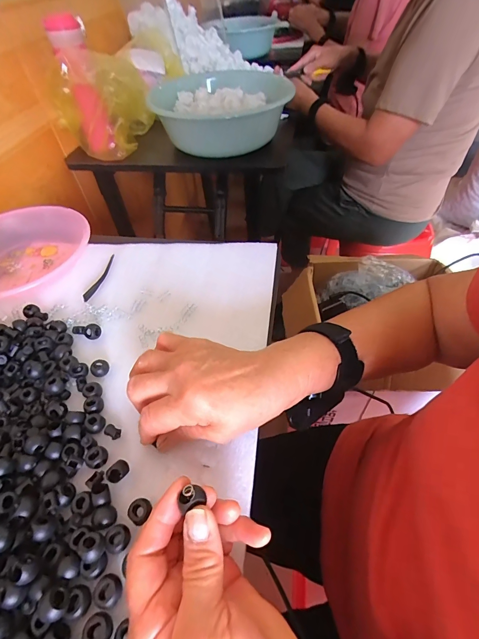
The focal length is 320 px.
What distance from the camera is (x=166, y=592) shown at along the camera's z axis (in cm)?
17.9

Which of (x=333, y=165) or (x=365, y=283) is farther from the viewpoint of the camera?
(x=333, y=165)

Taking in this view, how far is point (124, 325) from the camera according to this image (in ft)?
1.218

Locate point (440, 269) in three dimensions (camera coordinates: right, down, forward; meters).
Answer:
(0.423, -0.106, 0.672)

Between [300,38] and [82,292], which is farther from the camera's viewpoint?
[300,38]

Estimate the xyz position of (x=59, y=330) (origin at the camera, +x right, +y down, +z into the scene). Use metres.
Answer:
(-0.203, 0.013, 0.360)

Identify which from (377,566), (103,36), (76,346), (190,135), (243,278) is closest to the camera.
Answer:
(377,566)

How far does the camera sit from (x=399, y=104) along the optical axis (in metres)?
0.736

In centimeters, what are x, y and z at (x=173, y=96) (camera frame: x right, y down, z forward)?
(-13.8, -46.4, 66.7)

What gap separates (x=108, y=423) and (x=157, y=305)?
0.485 ft

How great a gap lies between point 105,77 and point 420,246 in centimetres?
93.9

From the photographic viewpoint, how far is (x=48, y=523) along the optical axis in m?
0.230

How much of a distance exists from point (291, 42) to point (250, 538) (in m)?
1.648

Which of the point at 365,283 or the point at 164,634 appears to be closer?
the point at 164,634

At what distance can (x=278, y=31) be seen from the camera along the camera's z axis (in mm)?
1298

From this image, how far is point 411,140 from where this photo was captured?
70.1cm

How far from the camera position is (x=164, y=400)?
9.52 inches

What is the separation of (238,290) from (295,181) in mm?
754

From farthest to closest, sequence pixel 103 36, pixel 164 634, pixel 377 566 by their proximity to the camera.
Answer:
pixel 103 36 → pixel 377 566 → pixel 164 634

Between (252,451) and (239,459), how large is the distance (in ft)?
0.042

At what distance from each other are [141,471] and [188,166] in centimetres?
58.1

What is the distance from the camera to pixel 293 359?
10.56 inches

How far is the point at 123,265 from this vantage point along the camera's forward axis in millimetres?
440
